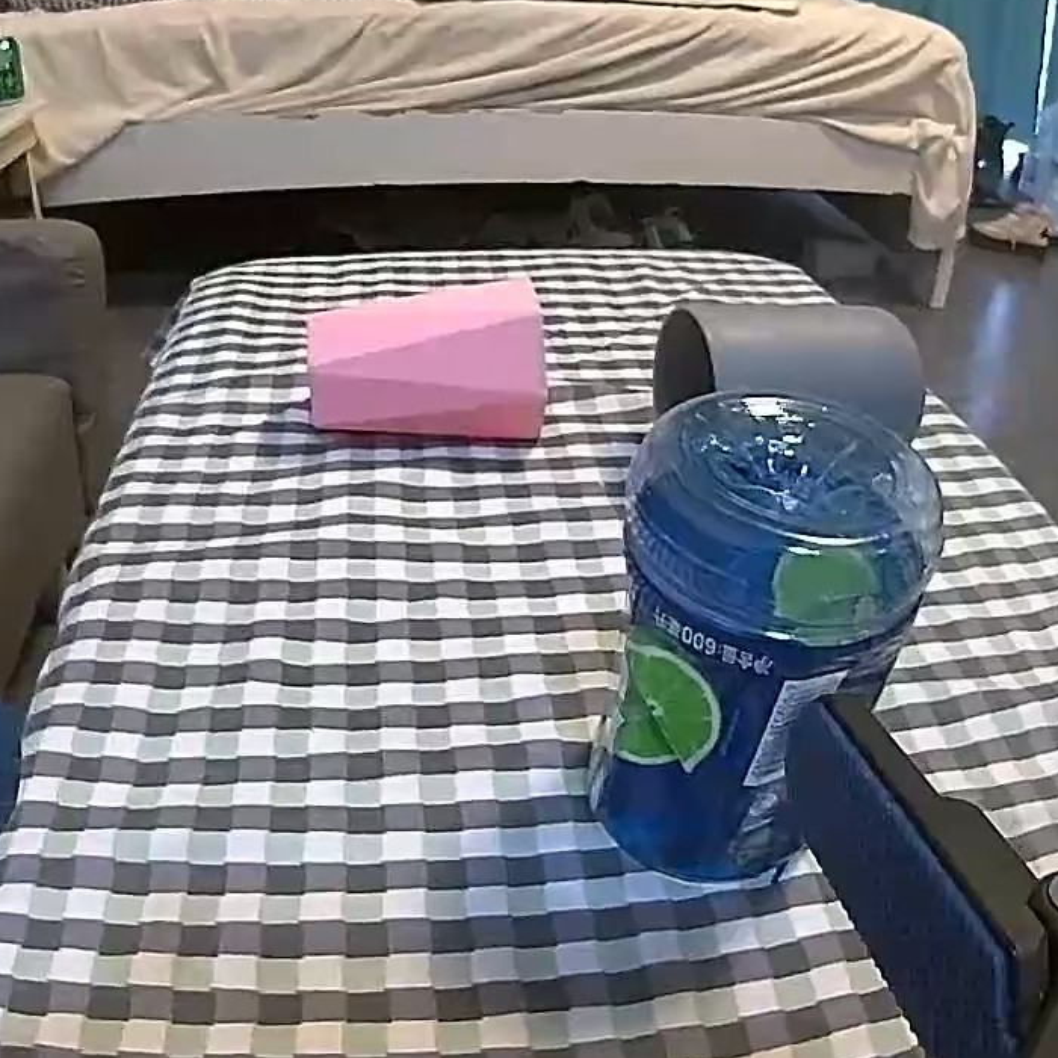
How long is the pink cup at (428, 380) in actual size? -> 0.095 metres
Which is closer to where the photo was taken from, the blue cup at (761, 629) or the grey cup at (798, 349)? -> the blue cup
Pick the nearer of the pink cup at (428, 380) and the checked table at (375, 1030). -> the checked table
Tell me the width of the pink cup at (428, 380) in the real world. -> 0.058 metres
